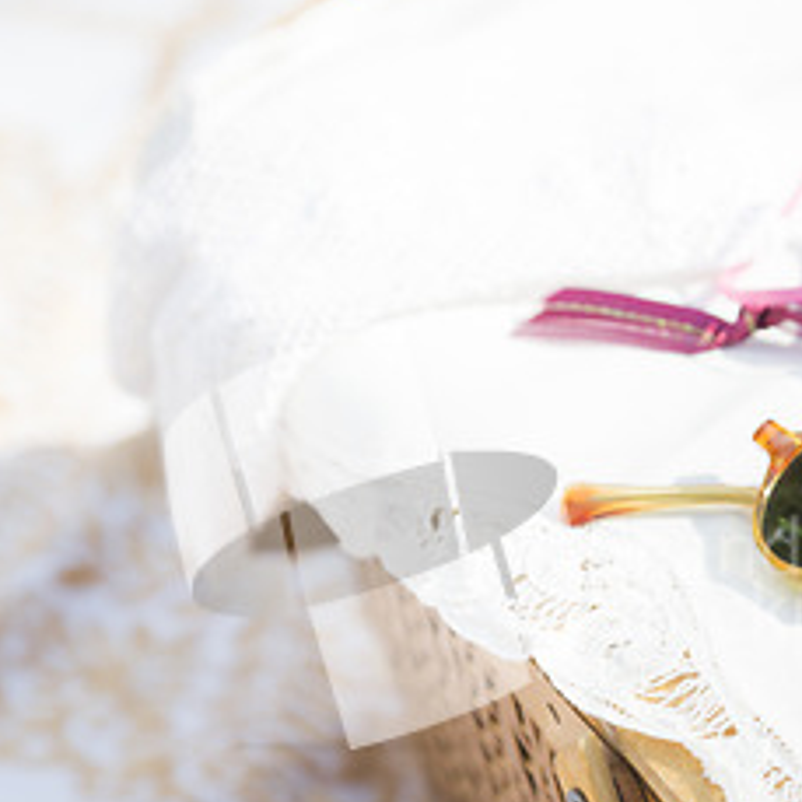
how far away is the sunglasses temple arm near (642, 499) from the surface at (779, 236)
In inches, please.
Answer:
Around 5.8in.
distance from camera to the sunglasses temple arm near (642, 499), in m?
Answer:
Around 0.698m.
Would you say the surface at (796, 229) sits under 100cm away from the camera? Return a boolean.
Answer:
True
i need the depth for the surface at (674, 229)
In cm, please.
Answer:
Around 80.5cm.
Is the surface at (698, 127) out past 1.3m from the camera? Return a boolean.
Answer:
False
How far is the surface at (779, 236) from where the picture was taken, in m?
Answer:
Around 0.802m.
